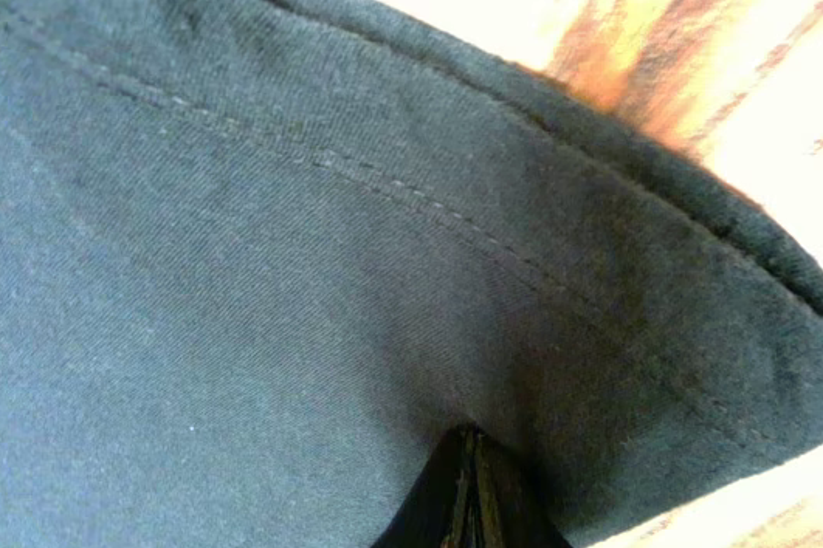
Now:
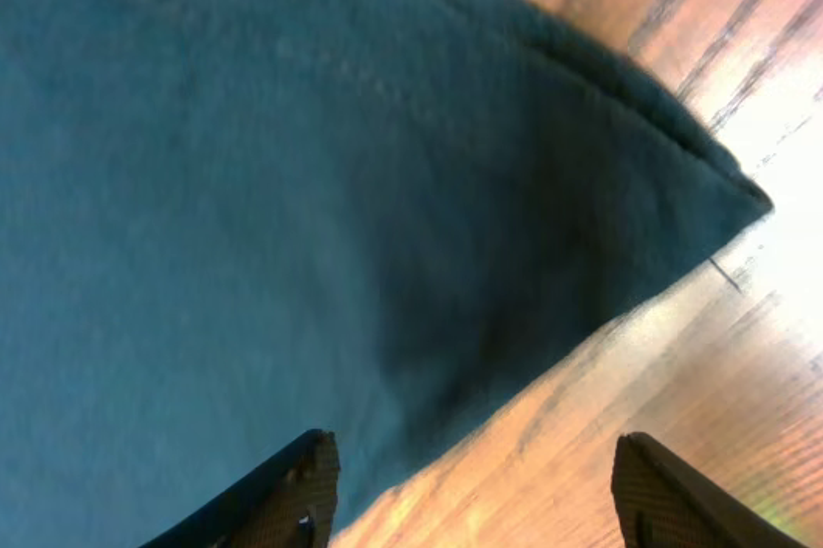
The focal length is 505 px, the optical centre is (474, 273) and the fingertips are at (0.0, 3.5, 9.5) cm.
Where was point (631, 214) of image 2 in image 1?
[739, 380]
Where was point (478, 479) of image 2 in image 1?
out of view
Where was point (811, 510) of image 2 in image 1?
out of view
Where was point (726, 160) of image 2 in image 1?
out of view
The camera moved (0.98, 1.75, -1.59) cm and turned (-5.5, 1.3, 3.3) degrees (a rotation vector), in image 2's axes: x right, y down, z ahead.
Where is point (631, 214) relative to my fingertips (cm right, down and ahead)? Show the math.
Match in image 1: (739, 380)
Lens distortion: small
Without the rotation = (739, 380) rotated by (5.5, -1.3, -3.3) degrees = (725, 315)
Disparity in y = 315 - 214 = 101 px
Pixels from centre = 315 - 273 = 42 px
Depth = (focal length * move down - pixels from centre * move ahead) / disparity = (505 * 1.75 - 42 * (-1.59)) / 101 = (883.75 - (-66.78)) / 101 = 950.53 / 101 = 9.4 cm
Right of the camera = (x - centre x) * depth / focal length = (631 - 474) * 9.4 / 505 = 2.9 cm
Down from the camera = (y - centre y) * depth / focal length = (214 - 273) * 9.4 / 505 = -1.1 cm
Offset = (right, down, depth) - fingertips = (2.9, -1.1, 9.4) - (0.0, 3.5, 9.5) = (2.9, -4.6, -0.1) cm
Would closing now pinch that exact spot? no
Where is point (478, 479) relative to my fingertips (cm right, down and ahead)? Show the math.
Match in image 1: out of view, so can't triangulate
Depth: about 13.8 cm
Right of the camera = (x - centre x) * depth / focal length = (478 - 474) * 13.8 / 505 = 0.1 cm
Down from the camera = (y - centre y) * depth / focal length = (479 - 273) * 13.8 / 505 = 5.6 cm
Offset = (right, down, depth) - fingertips = (0.1, 5.6, 13.8) - (0.0, 3.5, 9.5) = (0.1, 2.1, 4.3) cm
Would closing now pinch that exact spot? no
